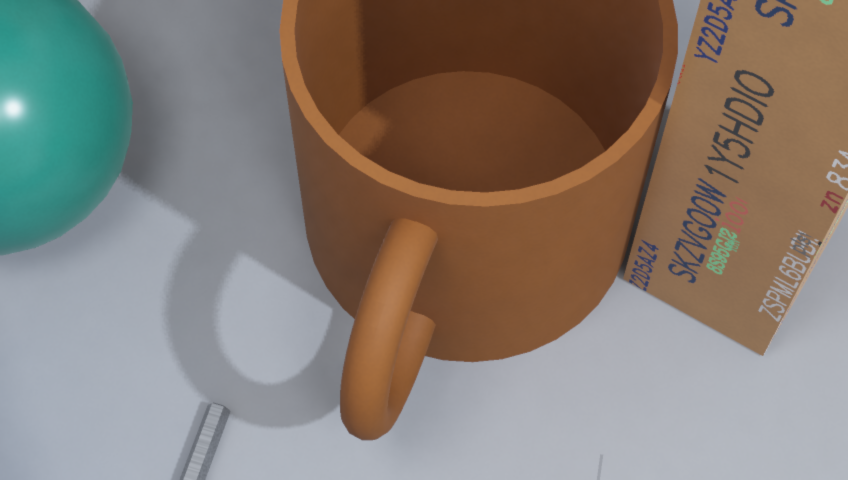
* **pixel column 333, row 283–the mug at column 470, row 133 distance:** 0.055 m
* **depth of the mug at column 470, row 133:** 0.421 m
* **depth to pixel column 844, row 218:** 0.416 m
* **pixel column 200, row 221 range from camera:** 0.415 m
* **greater camera distance (pixel column 345, row 412, pixel column 484, row 51):** Pixel column 484, row 51
